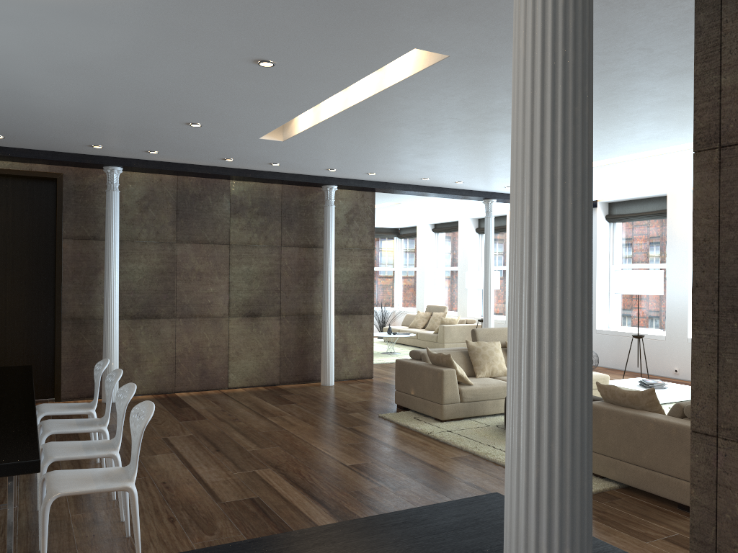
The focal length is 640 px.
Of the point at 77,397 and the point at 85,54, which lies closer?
the point at 85,54

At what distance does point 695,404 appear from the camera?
2.29m

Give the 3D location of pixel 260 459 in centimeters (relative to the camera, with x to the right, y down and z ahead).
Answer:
(-93, 157, 548)

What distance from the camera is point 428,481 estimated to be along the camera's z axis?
16.2ft

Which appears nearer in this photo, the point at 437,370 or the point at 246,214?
the point at 437,370

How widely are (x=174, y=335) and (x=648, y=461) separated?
19.9 feet

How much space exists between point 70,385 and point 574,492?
25.8ft

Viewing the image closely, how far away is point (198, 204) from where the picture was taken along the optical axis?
8.64 m

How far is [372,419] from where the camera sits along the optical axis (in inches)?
278

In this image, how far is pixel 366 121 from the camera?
5.84 m

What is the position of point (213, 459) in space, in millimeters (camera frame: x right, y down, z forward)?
(-1322, 1561, 5440)

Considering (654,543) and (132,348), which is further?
(132,348)

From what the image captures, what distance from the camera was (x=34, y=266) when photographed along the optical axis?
7.92 metres

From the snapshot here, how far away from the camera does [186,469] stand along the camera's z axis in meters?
5.17

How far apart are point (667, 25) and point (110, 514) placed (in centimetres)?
452

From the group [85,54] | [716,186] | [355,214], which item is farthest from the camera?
[355,214]

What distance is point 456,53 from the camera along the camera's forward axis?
4.06 metres

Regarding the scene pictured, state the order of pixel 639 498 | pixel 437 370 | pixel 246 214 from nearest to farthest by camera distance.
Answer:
1. pixel 639 498
2. pixel 437 370
3. pixel 246 214

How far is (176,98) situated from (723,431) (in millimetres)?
4499

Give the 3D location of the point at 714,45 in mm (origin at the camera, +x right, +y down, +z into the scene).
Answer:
(1214, -814, 2246)

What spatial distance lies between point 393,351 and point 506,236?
3.72 meters

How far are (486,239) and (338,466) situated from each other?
6.22 m

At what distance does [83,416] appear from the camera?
23.1 ft
